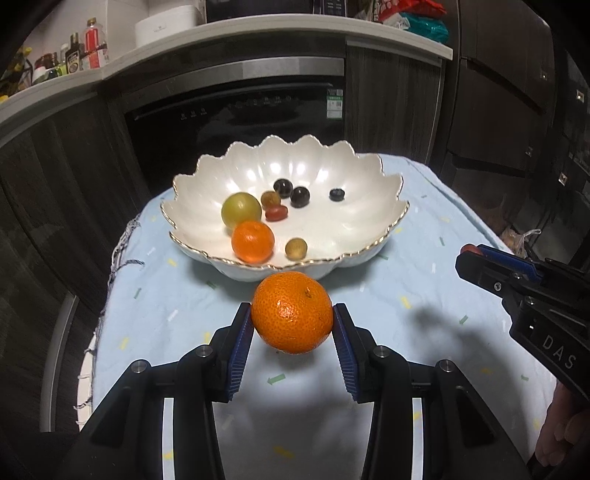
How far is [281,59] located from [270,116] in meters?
0.155

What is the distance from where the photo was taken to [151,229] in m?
0.291

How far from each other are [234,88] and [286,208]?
386mm

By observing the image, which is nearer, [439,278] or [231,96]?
[439,278]

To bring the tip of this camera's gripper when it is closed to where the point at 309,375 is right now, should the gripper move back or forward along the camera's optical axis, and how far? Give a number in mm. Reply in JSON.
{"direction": "forward", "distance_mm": 29}

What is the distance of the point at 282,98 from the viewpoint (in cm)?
46.1

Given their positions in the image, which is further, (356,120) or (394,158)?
(356,120)

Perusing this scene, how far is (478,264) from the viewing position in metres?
0.101

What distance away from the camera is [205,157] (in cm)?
29.5

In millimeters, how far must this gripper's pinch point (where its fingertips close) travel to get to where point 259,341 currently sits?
73

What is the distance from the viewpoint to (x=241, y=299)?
212 millimetres

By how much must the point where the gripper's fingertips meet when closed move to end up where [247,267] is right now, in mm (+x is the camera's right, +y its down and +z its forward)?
(-32, -24, 29)

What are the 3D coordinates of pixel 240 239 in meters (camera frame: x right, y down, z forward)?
(-0.050, -0.012, 0.216)

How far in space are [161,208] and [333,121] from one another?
49.7cm

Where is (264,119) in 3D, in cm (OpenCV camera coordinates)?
(-6.8, -33.4, 49.5)

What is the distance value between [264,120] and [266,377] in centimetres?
55.0

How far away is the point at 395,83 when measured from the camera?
0.438 m

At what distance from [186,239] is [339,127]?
51.9 centimetres

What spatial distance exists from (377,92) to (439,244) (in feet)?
1.535

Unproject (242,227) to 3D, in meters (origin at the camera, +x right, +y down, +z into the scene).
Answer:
(-0.049, -0.024, 0.221)

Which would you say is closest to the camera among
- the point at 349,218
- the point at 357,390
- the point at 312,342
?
the point at 357,390

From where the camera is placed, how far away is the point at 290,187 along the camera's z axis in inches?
12.12

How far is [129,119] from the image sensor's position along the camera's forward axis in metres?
0.400

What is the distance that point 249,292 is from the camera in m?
0.217

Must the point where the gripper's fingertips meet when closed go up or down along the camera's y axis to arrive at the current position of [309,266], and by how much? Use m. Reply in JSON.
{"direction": "up", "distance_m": 0.025}

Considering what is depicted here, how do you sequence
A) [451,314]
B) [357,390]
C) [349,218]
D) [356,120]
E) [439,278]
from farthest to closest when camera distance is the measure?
[356,120] > [349,218] > [439,278] > [451,314] > [357,390]

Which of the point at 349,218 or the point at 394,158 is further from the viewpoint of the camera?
the point at 394,158
